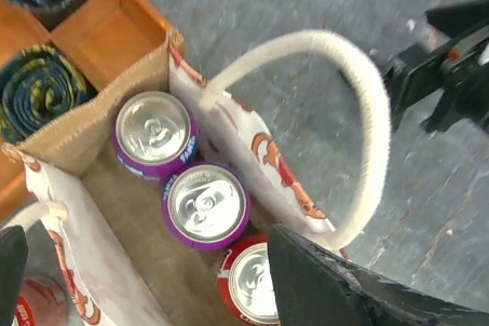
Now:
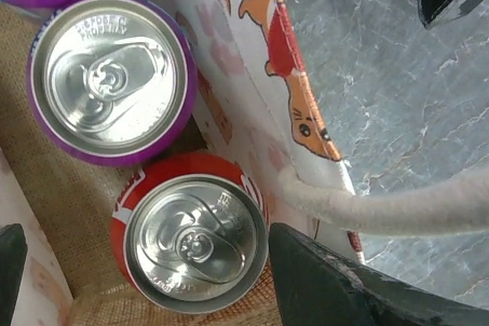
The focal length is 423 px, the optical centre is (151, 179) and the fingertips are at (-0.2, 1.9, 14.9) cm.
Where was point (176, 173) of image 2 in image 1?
[249, 244]
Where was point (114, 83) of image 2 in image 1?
[209, 204]
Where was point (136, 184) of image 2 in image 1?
[228, 256]
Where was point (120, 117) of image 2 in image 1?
[213, 221]
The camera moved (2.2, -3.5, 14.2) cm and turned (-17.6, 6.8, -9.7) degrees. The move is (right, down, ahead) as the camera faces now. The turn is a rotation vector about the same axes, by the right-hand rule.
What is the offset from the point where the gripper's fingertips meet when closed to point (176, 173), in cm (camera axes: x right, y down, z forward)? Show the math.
Match in image 1: (249, 244)
Lens distortion: small
Without the rotation = (249, 244) rotated by (17.6, -6.8, 9.7) degrees = (196, 125)
Disparity in y = 125 − 173 = -48 px
Pixels from centre = 125 − 179 = -54 px
Depth = (focal length × move down − pixels from centre × move ahead) / disparity = (423 × (-3.5) − (-54) × 14.2) / (-48) = (-1480.5 − (-766.8)) / (-48) = -713.7 / (-48) = 14.9 cm
Right of the camera = (x − centre x) × depth / focal length = (176 − 151) × 14.9 / 423 = 0.9 cm
Down from the camera = (y − centre y) × depth / focal length = (173 − 179) × 14.9 / 423 = -0.2 cm
From the fingertips = (right, down, depth) − fingertips = (0.9, -0.2, 14.9) − (-0.2, 1.9, 14.9) = (1.1, -2.1, 0.0) cm
Is that point where the fingertips would close? no
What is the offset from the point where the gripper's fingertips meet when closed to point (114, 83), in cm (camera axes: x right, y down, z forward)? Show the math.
Match in image 1: (209, 204)
Lens distortion: small
Without the rotation = (209, 204) rotated by (17.6, -6.8, 9.7) degrees = (165, 78)
Disparity in x = 165 − 114 = 51 px
Pixels from centre = 165 − 151 = 14 px
Depth = (focal length × move right − pixels from centre × move ahead) / disparity = (423 × 2.2 − 14 × 14.2) / 51 = (930.6 − 198.8) / 51 = 731.8 / 51 = 14.3 cm
Right of the camera = (x − centre x) × depth / focal length = (114 − 151) × 14.3 / 423 = -1.3 cm
Down from the camera = (y − centre y) × depth / focal length = (83 − 179) × 14.3 / 423 = -3.2 cm
From the fingertips = (right, down, depth) − fingertips = (-1.3, -3.2, 14.3) − (-0.2, 1.9, 14.9) = (-1.1, -5.1, -0.6) cm
Is that point where the fingertips would close? no
